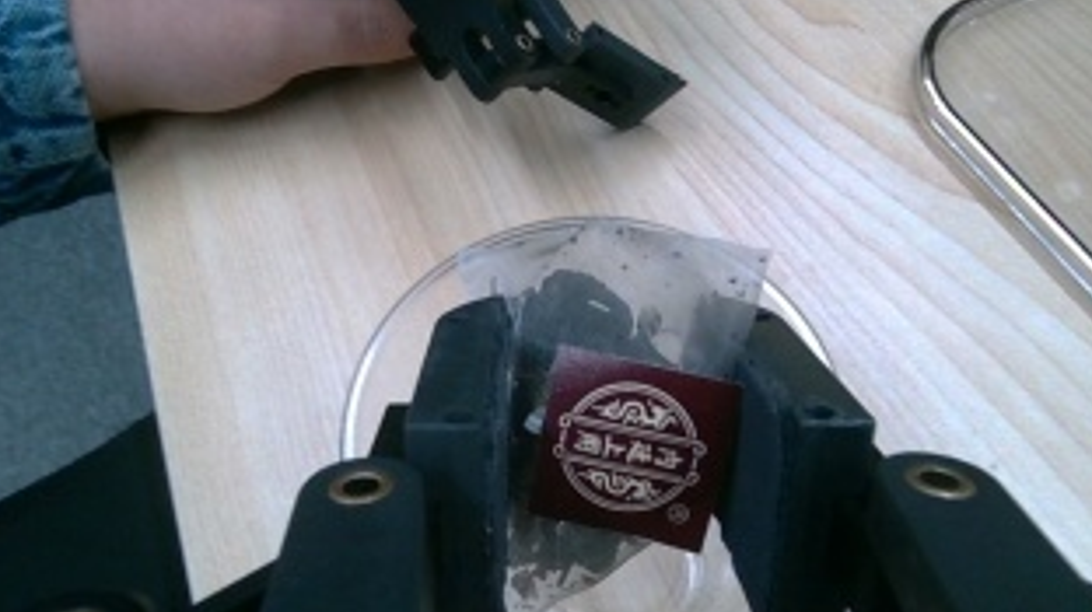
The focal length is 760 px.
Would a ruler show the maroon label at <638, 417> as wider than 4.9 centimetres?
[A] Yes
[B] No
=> [B]
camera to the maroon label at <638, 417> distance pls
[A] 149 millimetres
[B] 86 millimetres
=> [B]
